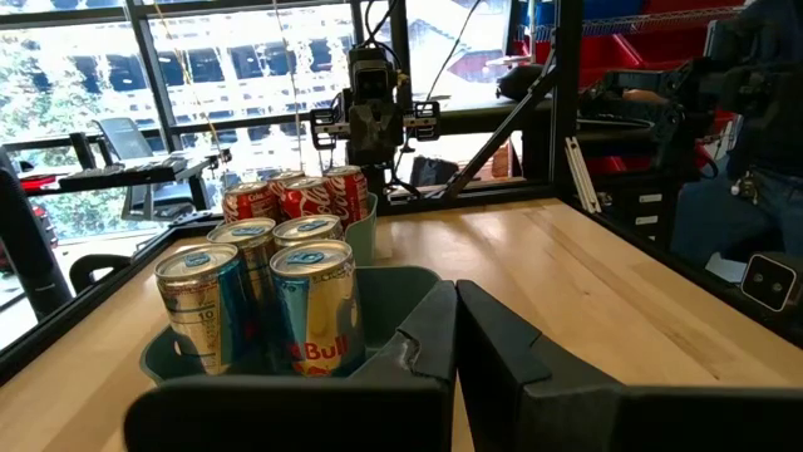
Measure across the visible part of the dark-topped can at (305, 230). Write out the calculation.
Physical size ≈ 5.1 cm
Edges: (274, 236), (340, 225)
Apparent size = √((340 - 274)² + (236 - 225)²) = 67 px
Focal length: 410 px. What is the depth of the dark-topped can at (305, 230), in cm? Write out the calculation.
Depth = focal length × physical size / apparent size = 410 × 5.1 / 67 = 31.2 cm
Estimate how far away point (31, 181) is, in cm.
210.1
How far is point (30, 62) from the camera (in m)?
3.204
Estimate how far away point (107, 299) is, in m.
0.537
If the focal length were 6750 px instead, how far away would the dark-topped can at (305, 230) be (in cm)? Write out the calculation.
Depth = focal length × physical size / apparent size = 6750 × 5.1 / 67 = 513.8 cm
